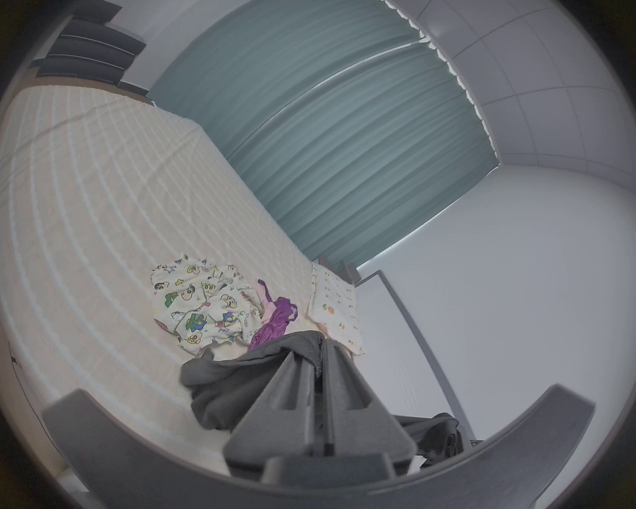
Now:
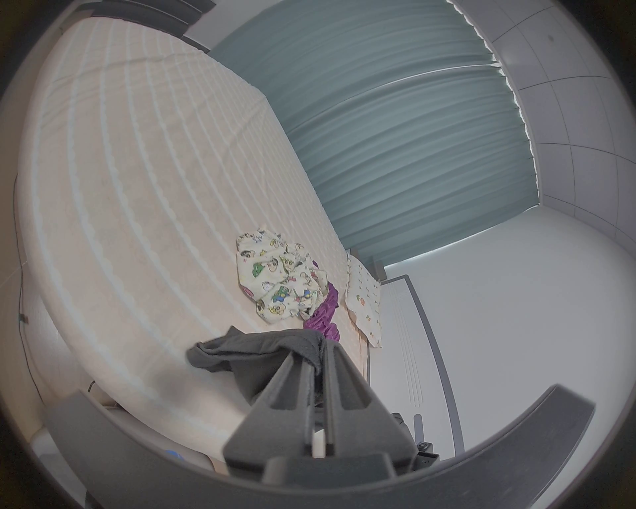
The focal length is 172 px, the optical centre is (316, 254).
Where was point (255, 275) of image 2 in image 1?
[168, 307]
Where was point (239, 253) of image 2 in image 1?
[153, 286]
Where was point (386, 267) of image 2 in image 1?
[358, 268]
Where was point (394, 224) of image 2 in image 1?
[355, 222]
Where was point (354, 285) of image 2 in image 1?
[320, 295]
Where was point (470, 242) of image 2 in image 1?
[437, 221]
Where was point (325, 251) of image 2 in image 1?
[278, 266]
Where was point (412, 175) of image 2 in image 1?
[361, 170]
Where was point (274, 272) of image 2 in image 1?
[189, 300]
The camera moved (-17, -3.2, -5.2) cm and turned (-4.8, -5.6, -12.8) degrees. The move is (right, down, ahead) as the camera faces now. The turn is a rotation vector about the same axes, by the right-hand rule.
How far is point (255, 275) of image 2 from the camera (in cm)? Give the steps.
Match in image 1: (168, 307)
Lens distortion: too large to triangulate
Estimated depth ~ 38.8 cm
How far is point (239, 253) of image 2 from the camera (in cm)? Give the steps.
Match in image 1: (153, 286)
Lens distortion: too large to triangulate
Estimated depth ~ 39.5 cm
